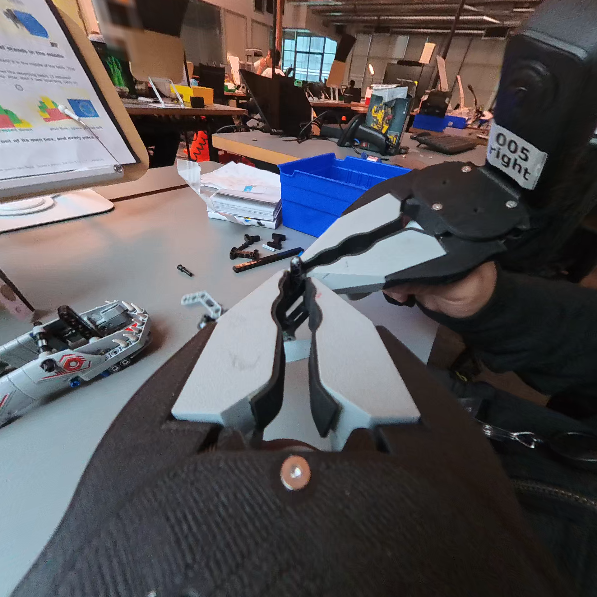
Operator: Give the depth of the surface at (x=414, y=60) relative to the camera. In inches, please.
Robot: 196.6 in
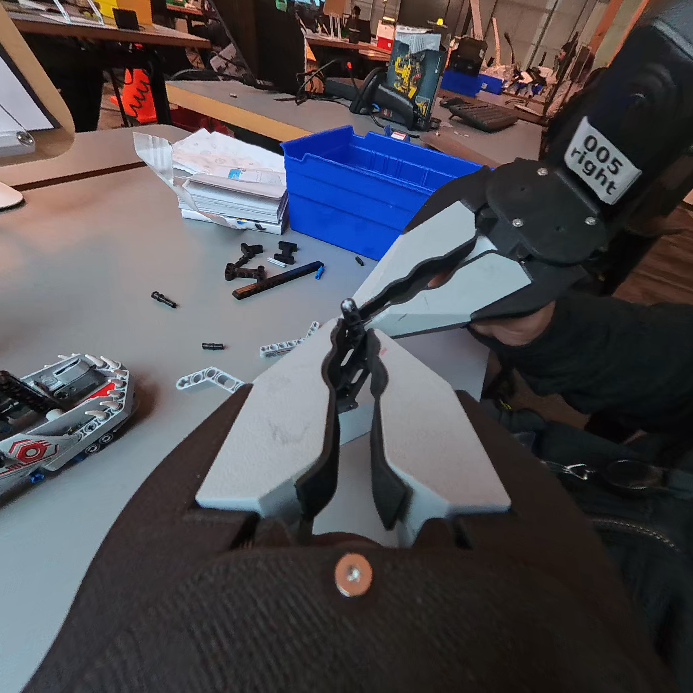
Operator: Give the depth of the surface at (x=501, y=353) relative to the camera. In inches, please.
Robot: 11.6 in
